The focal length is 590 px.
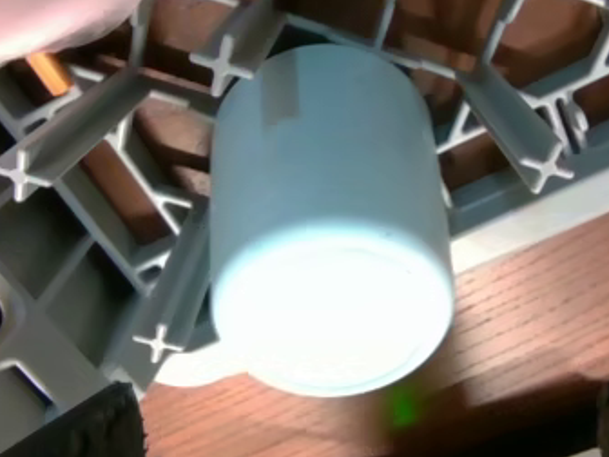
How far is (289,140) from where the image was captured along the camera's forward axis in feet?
0.474

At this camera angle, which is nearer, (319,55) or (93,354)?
(319,55)

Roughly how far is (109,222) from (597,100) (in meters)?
0.192

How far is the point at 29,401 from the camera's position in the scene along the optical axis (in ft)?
0.602

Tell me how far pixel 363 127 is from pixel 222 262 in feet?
0.158

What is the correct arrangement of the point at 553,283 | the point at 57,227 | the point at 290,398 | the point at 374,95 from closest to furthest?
1. the point at 374,95
2. the point at 57,227
3. the point at 553,283
4. the point at 290,398

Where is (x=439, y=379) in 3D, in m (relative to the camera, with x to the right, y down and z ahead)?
(0.066, 0.073, 0.282)

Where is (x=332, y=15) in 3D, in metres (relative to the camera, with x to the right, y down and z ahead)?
(0.010, -0.074, 0.203)

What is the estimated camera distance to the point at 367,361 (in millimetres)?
142

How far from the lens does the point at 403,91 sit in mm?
173

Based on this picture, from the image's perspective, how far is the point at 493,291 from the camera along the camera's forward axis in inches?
10.09

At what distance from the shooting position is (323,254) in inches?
4.96

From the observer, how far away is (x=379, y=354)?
0.463 feet

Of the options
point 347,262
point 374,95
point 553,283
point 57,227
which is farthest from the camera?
point 553,283

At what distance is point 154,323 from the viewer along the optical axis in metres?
0.158

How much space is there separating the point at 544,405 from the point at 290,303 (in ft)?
0.695

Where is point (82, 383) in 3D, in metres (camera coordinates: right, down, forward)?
(-0.071, 0.050, 0.197)

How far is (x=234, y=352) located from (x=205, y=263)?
0.175 ft

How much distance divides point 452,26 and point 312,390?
134mm

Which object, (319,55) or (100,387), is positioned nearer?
(319,55)

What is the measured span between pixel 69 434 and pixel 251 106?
0.106m

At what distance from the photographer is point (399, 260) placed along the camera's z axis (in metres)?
0.126

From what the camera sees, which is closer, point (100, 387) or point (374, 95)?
point (374, 95)
